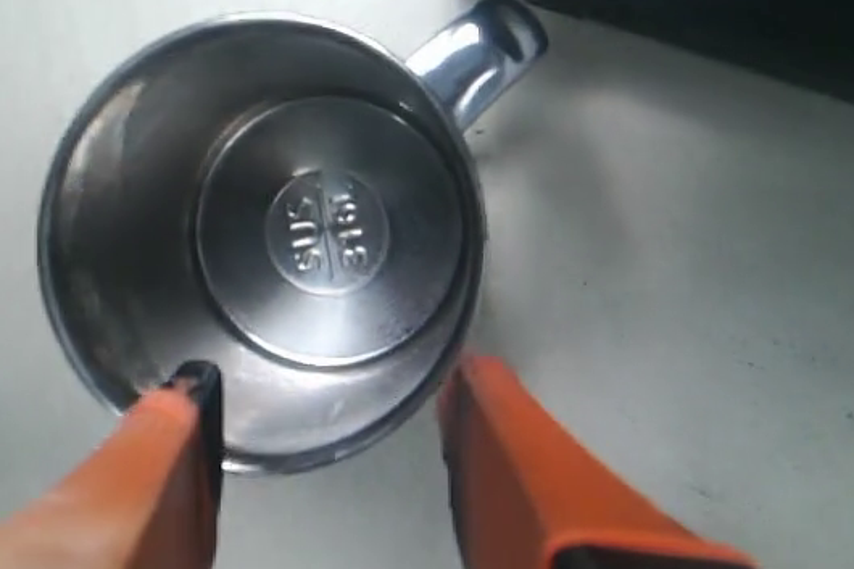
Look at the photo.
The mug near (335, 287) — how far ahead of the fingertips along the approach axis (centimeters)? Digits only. 6.2
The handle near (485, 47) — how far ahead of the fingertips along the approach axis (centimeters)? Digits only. 7.2
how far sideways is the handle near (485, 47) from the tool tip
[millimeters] right by 32
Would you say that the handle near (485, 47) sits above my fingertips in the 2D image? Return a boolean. true
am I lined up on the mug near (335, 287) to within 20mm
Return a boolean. true
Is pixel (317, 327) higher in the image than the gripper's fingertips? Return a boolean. true
